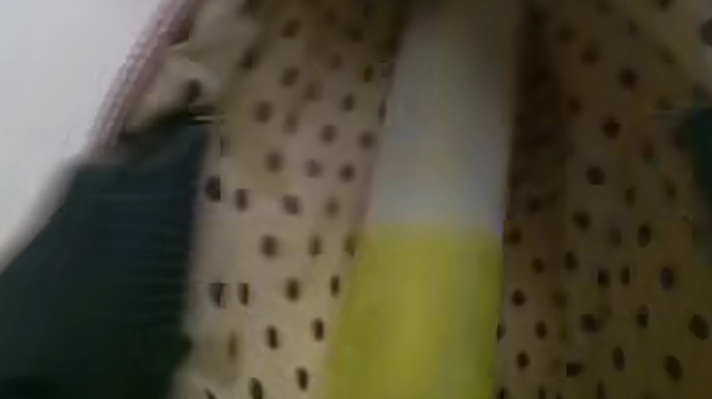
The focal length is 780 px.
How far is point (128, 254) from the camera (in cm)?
7.0
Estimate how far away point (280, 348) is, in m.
0.114
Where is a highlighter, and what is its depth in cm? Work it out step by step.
Pixel: (425, 270)
Edge pixels: (373, 187), (506, 202)
Apparent size = √((506 - 373)² + (202 - 187)²) = 134 px
Physical size ≈ 2.1 cm
Distance from the camera = focal length · physical size / apparent size = 780 · 2.1 / 134 = 12.2 cm
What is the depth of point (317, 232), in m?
0.122
